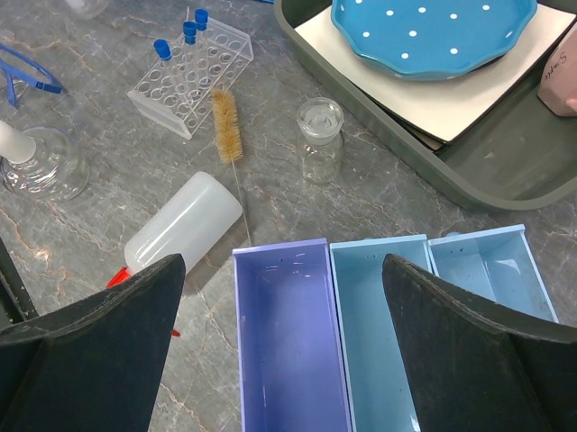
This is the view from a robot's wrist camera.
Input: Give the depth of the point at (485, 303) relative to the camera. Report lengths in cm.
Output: 9.2 cm
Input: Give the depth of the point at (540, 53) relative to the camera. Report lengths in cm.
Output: 35.8 cm
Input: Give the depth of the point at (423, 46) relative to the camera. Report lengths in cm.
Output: 35.1 cm
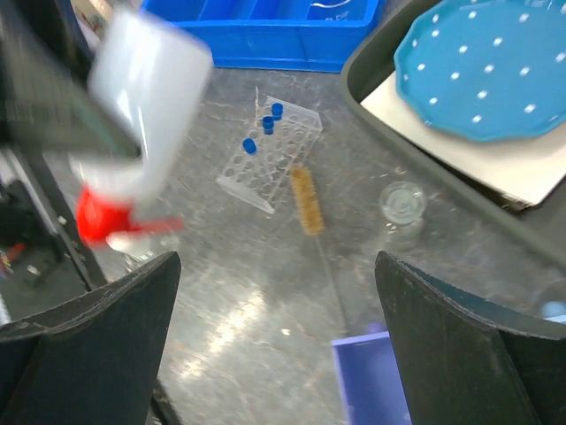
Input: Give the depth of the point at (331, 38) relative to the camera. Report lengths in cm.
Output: 41.7 cm
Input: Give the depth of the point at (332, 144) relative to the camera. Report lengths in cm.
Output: 43.9 cm
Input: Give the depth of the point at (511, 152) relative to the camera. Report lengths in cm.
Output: 34.3 cm
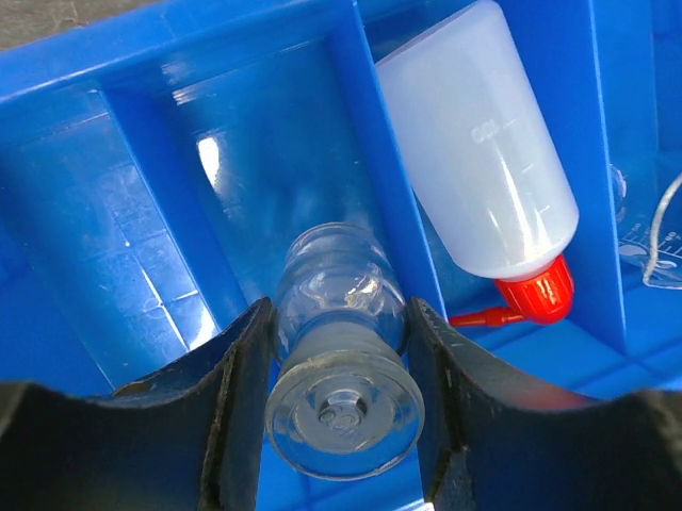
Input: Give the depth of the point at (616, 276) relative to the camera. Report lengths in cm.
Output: 18.5 cm
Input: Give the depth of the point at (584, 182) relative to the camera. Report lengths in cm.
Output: 18.3 cm
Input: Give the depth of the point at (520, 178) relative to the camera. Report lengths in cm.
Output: 16.5 cm
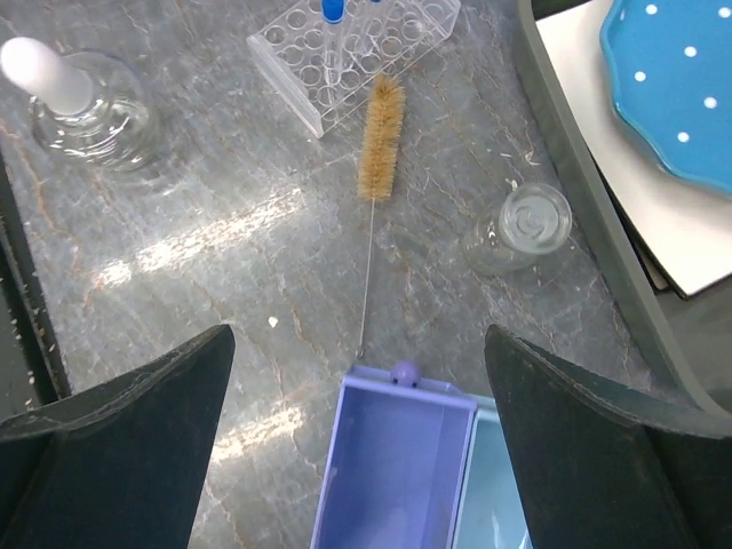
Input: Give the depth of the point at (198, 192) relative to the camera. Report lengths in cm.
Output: 32.7 cm
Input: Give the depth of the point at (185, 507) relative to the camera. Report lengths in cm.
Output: 10.9 cm
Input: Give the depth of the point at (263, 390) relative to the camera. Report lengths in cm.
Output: 31.4 cm
